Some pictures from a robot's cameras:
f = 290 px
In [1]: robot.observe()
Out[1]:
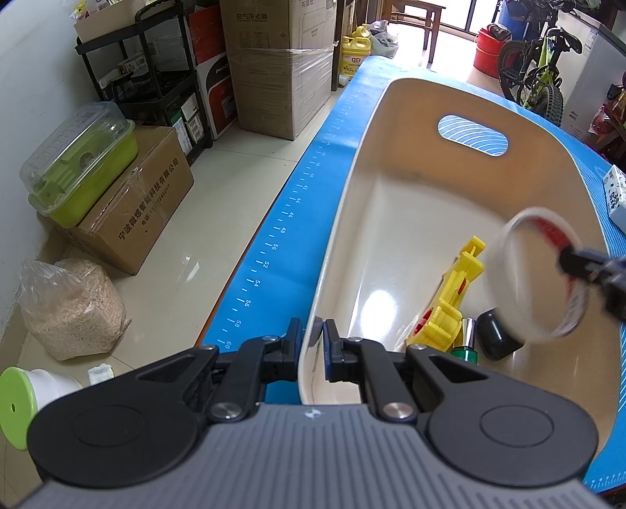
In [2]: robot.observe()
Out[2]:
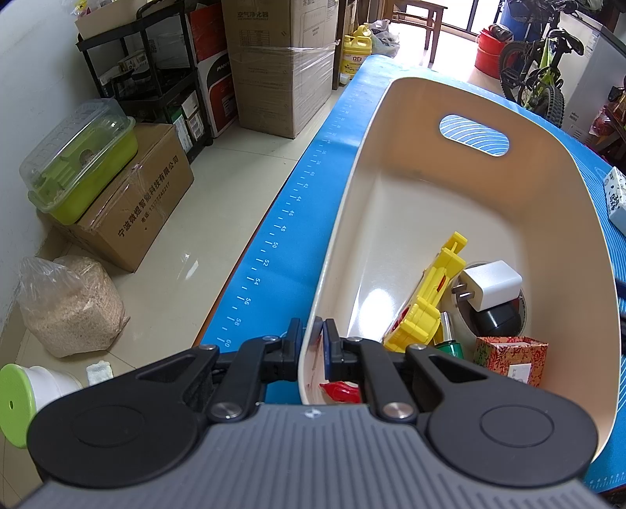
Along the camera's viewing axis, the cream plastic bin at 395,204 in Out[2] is 28 centimeters out.
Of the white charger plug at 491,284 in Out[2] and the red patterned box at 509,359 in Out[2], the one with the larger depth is the white charger plug.
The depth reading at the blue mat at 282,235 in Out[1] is 27 centimeters.
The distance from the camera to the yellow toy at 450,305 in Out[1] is 19 centimeters.
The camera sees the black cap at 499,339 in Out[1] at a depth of 19 centimeters.
